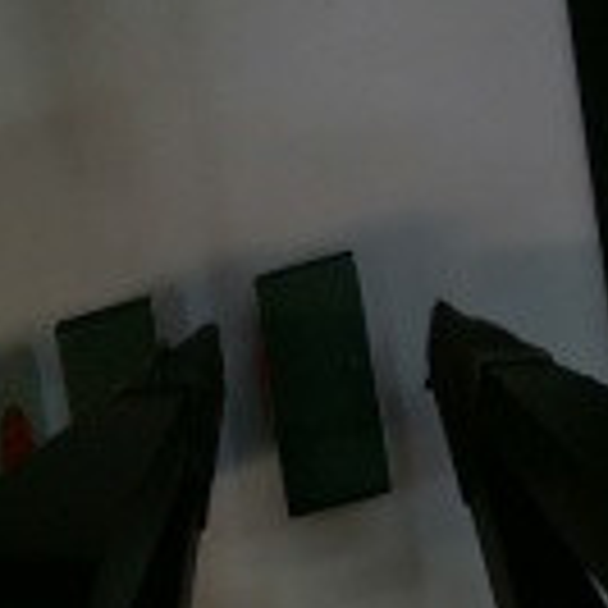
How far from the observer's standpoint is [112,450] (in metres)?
0.095

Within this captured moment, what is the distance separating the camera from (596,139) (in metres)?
0.174

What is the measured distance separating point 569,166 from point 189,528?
11.3 cm

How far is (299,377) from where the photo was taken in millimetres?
139

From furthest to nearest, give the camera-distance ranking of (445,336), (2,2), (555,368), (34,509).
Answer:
(2,2) > (445,336) > (555,368) > (34,509)

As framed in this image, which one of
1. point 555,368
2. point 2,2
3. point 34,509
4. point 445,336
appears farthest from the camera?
point 2,2

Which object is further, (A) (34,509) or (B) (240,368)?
(B) (240,368)

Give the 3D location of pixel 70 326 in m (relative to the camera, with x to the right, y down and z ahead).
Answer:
(-0.045, 0.003, 0.139)

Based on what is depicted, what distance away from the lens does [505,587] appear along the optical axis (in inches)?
4.52

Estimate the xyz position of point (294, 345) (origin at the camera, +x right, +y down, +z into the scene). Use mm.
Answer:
(-2, 6, 138)

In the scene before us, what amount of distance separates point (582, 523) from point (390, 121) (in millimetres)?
102

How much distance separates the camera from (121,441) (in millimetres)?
97

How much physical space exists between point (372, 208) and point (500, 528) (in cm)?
7.3

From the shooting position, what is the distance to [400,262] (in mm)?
174

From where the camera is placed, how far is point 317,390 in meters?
0.139

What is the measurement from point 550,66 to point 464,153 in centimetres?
2.7

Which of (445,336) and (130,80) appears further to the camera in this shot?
(130,80)

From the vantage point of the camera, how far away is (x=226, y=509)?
0.176 meters

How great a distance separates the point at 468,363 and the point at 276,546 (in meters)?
0.073

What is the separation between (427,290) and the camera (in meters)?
0.175

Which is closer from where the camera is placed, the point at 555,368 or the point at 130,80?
the point at 555,368

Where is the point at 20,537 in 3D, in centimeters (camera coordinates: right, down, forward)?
(-3.1, 1.9, 7.8)
